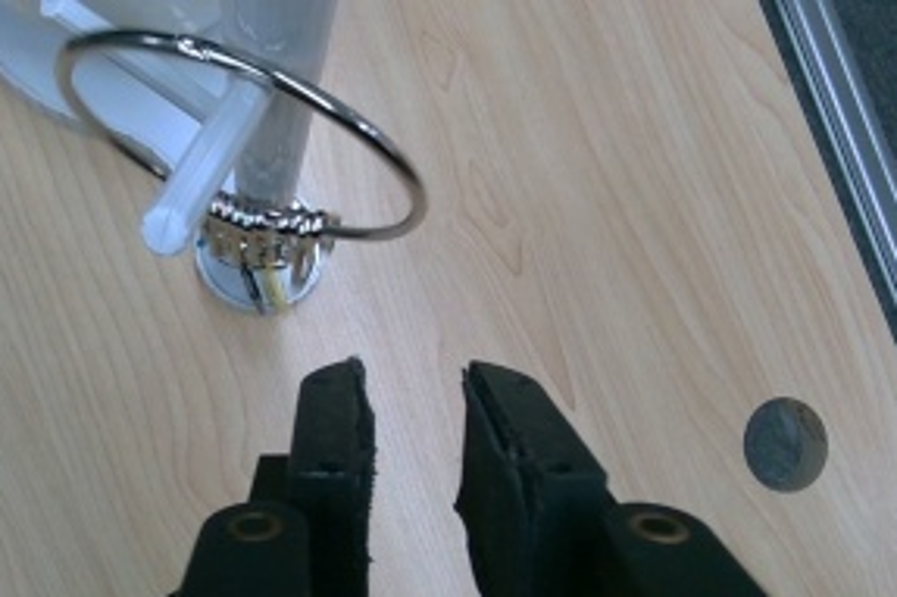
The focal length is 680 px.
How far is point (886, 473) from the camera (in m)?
0.361
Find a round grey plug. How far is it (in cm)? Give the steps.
Location: (786, 442)
Opposite edges: (786, 398), (786, 492)
Span in pixels = 492 − 398 = 94 px
Actual span ≈ 4.9 cm
Depth = focal length × actual span ÷ span in pixels = 680 × 4.9 ÷ 94 = 35.4 cm
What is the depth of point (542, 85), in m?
0.339
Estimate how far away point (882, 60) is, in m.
1.038
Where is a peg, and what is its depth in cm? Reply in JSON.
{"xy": [204, 167], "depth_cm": 10.4}
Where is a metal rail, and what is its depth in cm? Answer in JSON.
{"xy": [895, 235], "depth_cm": 102.9}
